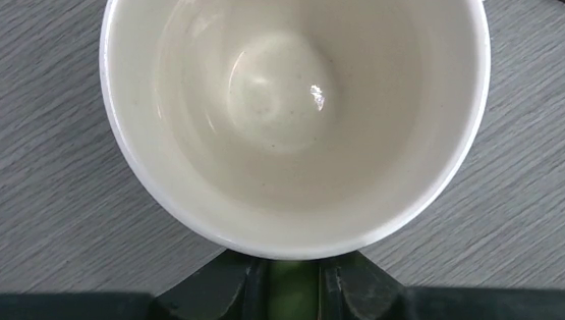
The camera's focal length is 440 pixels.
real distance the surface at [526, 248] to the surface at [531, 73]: 3 inches
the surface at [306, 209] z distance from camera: 4 inches
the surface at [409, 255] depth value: 8 inches
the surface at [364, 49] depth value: 5 inches
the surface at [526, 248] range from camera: 8 inches
